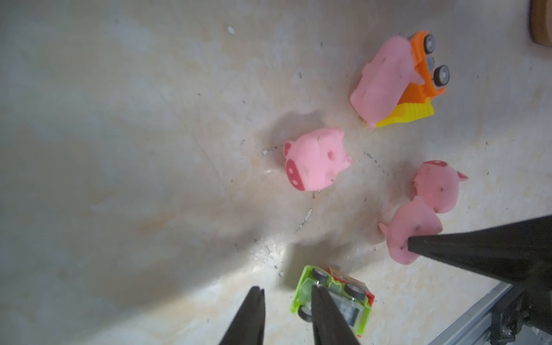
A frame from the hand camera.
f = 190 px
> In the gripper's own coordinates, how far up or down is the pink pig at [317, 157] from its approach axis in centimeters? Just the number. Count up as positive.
5.1
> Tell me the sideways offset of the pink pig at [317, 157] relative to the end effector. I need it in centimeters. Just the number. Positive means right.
2.0
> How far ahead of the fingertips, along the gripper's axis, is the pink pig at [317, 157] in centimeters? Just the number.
3.4
